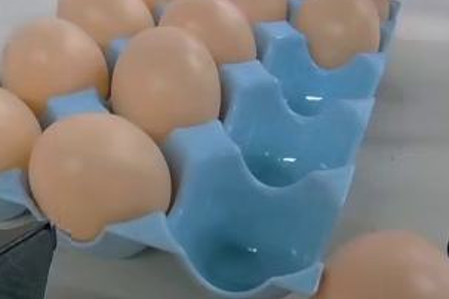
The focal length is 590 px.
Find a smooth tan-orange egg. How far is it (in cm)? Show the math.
Pixel: (100, 175)
Edges: (35, 195), (157, 147)
Apparent span = sqrt((157 - 35)^2 + (195 - 147)^2) = 131 px
Real span: about 3.9 cm
Distance from the camera = focal length * real span / apparent span = 590 * 3.9 / 131 = 17.6 cm
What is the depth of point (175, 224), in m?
0.174
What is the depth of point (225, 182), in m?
0.187
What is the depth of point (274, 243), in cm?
18.7
